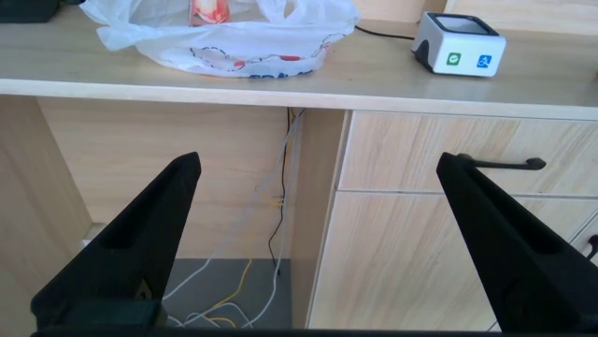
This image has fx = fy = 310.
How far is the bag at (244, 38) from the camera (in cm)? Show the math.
Actual size: about 28.9 cm
Opposite edges: (100, 38), (340, 38)
Size in pixels = 340 - 100 = 240 px
Distance = focal length * actual size / size in pixels = 310 * 28.9 / 240 = 37.3 cm
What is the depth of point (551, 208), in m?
0.518
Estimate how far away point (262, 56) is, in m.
0.375
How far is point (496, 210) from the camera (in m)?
0.097
